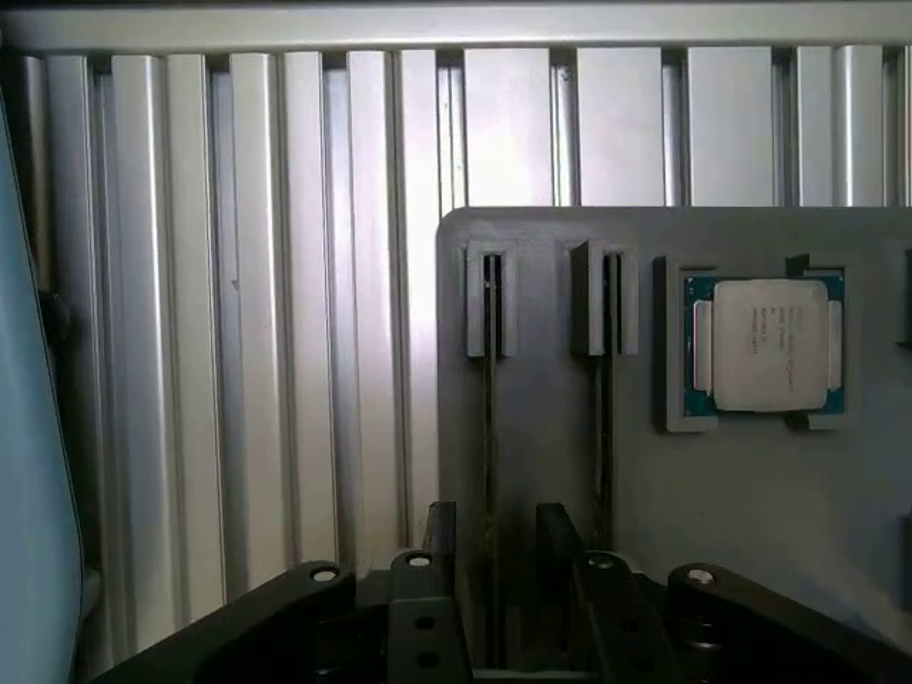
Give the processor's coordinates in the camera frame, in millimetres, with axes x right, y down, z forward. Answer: [99, 0, 177]
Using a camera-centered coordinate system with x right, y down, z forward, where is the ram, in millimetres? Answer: [12, 19, 186]
